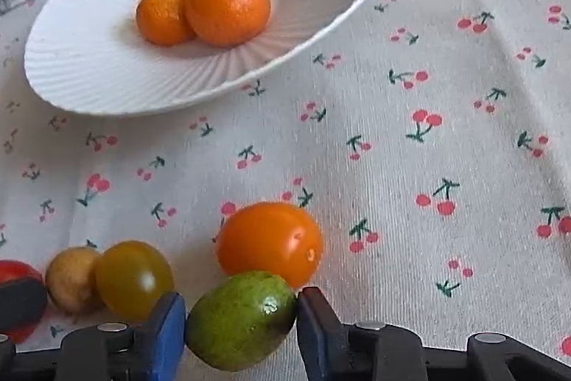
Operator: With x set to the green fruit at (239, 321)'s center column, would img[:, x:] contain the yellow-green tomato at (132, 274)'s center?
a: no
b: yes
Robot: a
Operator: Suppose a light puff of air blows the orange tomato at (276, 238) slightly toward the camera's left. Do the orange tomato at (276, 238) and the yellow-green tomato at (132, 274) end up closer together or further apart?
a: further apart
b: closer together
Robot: b
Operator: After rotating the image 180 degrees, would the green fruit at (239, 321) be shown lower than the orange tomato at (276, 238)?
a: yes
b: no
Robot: b
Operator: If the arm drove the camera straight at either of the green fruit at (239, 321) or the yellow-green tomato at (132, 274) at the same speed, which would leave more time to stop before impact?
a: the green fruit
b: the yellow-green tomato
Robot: b
